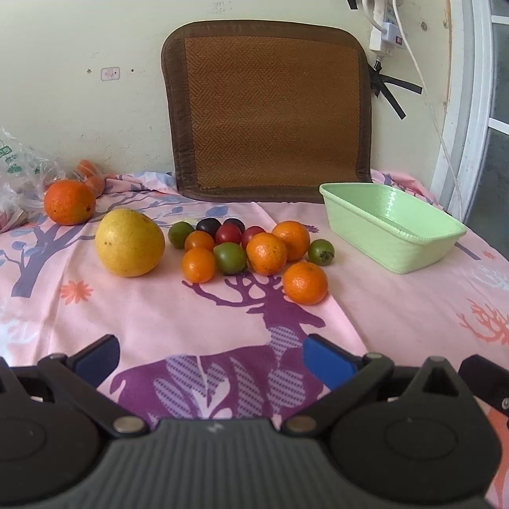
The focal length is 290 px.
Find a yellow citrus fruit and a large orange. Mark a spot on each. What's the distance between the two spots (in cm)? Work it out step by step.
Yellow citrus fruit: pixel (130, 244), depth: about 23.1 cm
Large orange: pixel (267, 253), depth: about 25.0 cm
Difference in the image plane: about 11.5 cm
Depth difference = 25.0 - 23.1 = 1.9 cm
Total distance = sqrt(difference in the image plane^2 + depth difference^2) = sqrt(11.5^2 + 1.9^2) = 11.7 cm
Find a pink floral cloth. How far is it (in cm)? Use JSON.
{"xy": [219, 349], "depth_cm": 19.7}
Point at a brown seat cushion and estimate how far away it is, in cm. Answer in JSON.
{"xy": [269, 103], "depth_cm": 44.6}
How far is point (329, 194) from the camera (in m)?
0.326
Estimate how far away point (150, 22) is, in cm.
35.0
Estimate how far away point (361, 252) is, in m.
0.316
